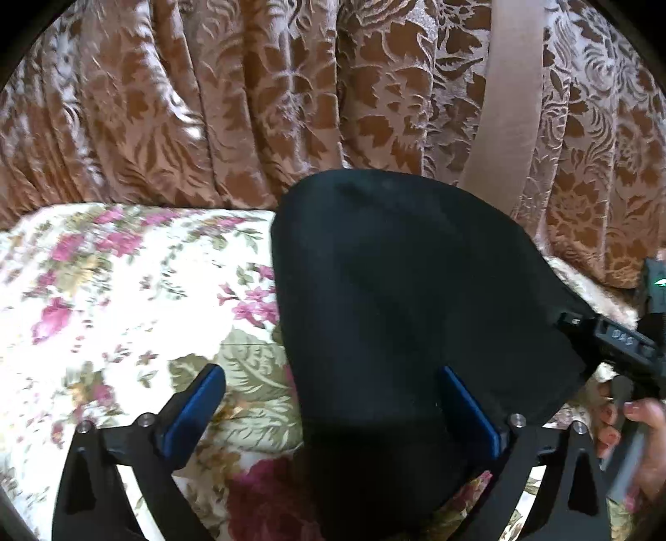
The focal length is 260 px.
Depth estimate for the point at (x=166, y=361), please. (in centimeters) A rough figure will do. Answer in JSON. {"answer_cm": 13}
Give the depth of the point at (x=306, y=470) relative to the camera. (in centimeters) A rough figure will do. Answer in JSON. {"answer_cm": 10}
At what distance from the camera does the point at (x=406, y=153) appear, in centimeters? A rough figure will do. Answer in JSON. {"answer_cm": 26}
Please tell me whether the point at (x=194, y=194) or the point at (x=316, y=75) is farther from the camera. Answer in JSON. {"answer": "point at (x=194, y=194)"}
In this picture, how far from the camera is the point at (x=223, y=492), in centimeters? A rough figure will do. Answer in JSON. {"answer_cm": 8}
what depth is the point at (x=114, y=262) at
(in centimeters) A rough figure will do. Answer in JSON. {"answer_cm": 19}
